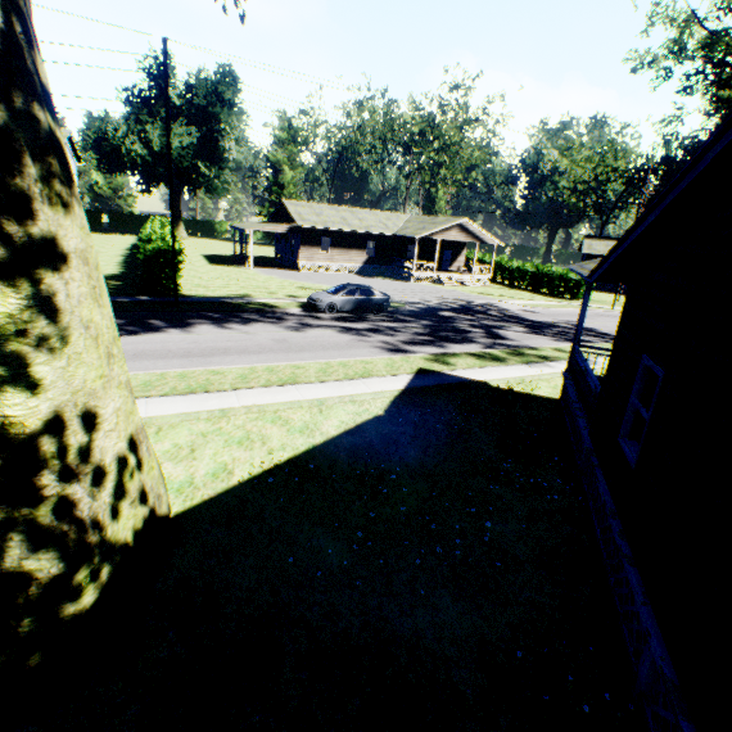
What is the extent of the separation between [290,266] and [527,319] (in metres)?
25.7

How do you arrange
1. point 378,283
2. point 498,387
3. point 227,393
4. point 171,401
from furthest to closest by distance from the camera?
point 378,283 → point 498,387 → point 227,393 → point 171,401

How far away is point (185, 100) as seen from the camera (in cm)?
6030

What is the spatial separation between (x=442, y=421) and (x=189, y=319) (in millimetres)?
13943

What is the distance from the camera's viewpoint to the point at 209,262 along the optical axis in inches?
1615

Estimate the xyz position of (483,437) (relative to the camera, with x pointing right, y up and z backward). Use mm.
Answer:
(3192, -1898, -10991)

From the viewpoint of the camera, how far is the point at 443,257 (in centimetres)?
4709

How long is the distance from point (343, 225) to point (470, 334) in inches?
928

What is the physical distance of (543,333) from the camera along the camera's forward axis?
24.0 m

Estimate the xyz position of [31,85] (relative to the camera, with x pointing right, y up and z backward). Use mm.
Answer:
(-3508, 2963, -4377)

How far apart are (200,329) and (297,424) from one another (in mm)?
9835

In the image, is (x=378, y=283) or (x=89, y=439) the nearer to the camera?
(x=89, y=439)

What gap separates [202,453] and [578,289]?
39.3 meters

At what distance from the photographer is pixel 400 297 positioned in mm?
31645

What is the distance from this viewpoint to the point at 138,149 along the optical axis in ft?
190

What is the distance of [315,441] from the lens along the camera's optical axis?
10129 millimetres

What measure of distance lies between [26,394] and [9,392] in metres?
0.14

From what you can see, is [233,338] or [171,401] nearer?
[171,401]

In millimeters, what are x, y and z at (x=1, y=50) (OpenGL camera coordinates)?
(-3529, 3076, -4044)

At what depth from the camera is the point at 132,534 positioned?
5838mm

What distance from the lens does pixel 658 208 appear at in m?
5.49

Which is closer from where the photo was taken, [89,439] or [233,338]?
[89,439]

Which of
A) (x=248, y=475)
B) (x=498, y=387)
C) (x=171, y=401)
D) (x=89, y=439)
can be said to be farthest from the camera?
(x=498, y=387)
